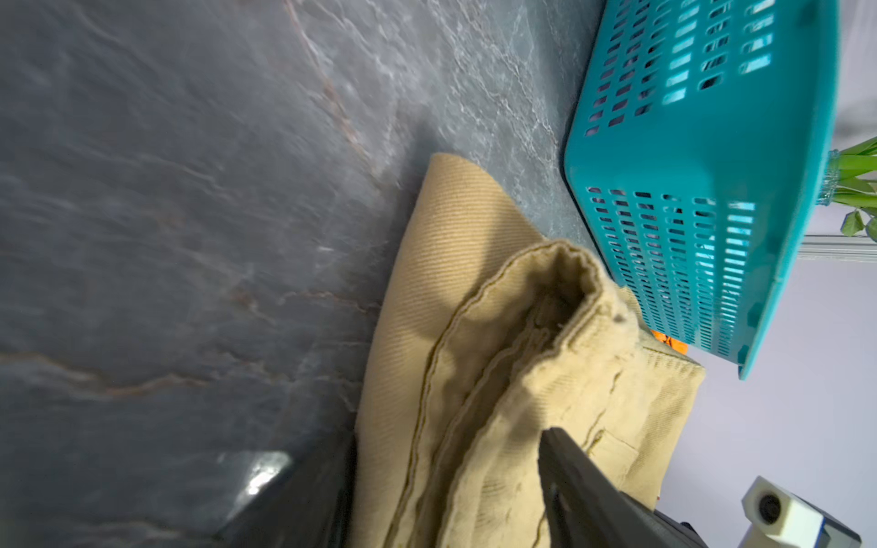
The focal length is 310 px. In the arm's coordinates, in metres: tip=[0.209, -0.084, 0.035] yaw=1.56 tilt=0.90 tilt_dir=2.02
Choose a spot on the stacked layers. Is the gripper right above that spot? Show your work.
Stacked layers: pixel (497, 355)
Spot straight below the gripper: (439, 443)
Gap right in the image ~ 0.020 m
Gap up in the image ~ 0.022 m
Image right, in the arm's axes = (cos(yaw), sin(yaw)) = (cos(1.56), sin(1.56)) = (0.011, 1.000)
Image up, in the arm's axes = (-sin(yaw), cos(yaw)) = (-1.000, 0.011)
Move = gap right * image right + gap up * image up = 0.020 * (0.011, 1.000) + 0.022 * (-1.000, 0.011) = (-0.022, 0.020) m
Goal = tip + move = (0.209, -0.084) + (-0.022, 0.020) = (0.187, -0.064) m
Distance to move = sqrt((-0.022)**2 + 0.020**2) = 0.030 m
Lined up (within 0.02 m)? 0.030 >= 0.02, so no
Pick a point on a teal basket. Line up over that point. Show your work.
Teal basket: pixel (689, 166)
Spot straight below the gripper: (439, 443)
Gap right in the image ~ 0.120 m
Gap up in the image ~ 0.088 m
Image right, in the arm's axes = (cos(yaw), sin(yaw)) = (cos(1.56), sin(1.56)) = (0.011, 1.000)
Image up, in the arm's axes = (-sin(yaw), cos(yaw)) = (-1.000, 0.011)
Move = gap right * image right + gap up * image up = 0.120 * (0.011, 1.000) + 0.088 * (-1.000, 0.011) = (-0.087, 0.121) m
Goal = tip + move = (0.209, -0.084) + (-0.087, 0.121) = (0.122, 0.037) m
Distance to move = sqrt((-0.087)**2 + 0.121**2) = 0.149 m
Already lined up (within 0.02 m)? 0.149 >= 0.02, so no
